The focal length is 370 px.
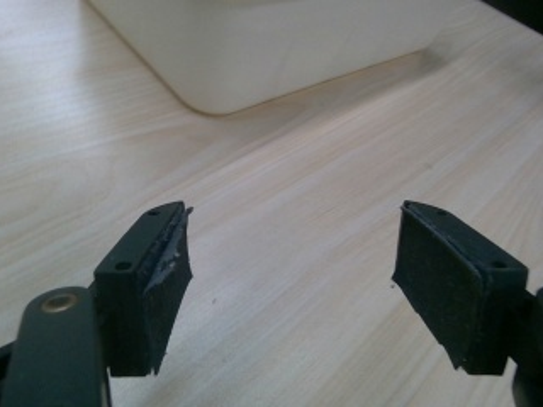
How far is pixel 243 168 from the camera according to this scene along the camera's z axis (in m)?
0.20

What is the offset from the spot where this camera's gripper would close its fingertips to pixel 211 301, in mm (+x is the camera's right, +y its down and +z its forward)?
(-31, 35, 41)

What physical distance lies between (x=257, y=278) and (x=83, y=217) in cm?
8.2

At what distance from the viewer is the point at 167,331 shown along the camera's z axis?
0.270 ft

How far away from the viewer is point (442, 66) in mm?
354

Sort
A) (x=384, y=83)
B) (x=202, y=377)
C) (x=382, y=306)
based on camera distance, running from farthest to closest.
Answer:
(x=384, y=83)
(x=382, y=306)
(x=202, y=377)

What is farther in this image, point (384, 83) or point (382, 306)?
point (384, 83)

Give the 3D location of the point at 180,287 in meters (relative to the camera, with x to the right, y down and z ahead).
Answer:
(-0.024, 0.022, 0.095)

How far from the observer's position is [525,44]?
0.46 m

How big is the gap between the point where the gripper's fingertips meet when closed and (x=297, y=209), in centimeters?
8.4

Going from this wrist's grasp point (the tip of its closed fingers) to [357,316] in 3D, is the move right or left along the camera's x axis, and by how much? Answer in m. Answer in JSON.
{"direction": "right", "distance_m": 0.033}

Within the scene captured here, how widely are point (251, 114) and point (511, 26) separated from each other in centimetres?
44.5

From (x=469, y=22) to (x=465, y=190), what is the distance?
0.32 m

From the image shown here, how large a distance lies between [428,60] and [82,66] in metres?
0.30

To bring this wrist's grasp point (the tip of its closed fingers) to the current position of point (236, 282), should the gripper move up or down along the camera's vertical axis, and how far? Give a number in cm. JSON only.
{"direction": "down", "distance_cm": 2.8}

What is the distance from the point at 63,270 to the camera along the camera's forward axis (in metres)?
0.14

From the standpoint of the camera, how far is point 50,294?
67 mm

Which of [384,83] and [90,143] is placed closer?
[90,143]

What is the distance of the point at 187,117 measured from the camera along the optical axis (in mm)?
219

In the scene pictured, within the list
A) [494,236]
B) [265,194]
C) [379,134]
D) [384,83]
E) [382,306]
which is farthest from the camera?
[384,83]

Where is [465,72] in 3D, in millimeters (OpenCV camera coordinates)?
(187, -127, 360)

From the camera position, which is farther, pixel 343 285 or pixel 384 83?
pixel 384 83

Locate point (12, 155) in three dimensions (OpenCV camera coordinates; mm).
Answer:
(-125, -23, 171)

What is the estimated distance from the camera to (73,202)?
0.538ft

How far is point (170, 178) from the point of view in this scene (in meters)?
0.19

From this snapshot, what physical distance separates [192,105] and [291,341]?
0.478 ft

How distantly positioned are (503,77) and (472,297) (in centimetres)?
39.0
